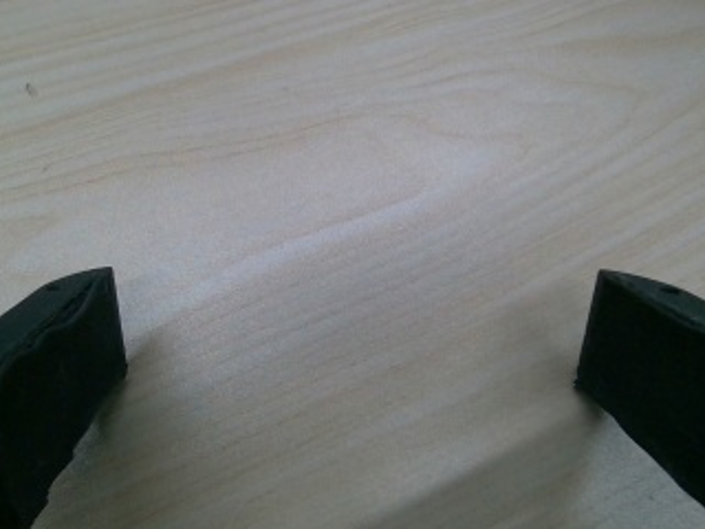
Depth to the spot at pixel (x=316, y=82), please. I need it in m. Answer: 0.134 m.
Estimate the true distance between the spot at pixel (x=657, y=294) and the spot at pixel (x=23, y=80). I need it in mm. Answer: 160 mm.
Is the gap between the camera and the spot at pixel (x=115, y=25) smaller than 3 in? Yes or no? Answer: No.
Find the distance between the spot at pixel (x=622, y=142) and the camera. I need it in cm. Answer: 13.2 cm.
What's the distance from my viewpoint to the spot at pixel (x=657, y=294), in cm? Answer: 7.9 cm.
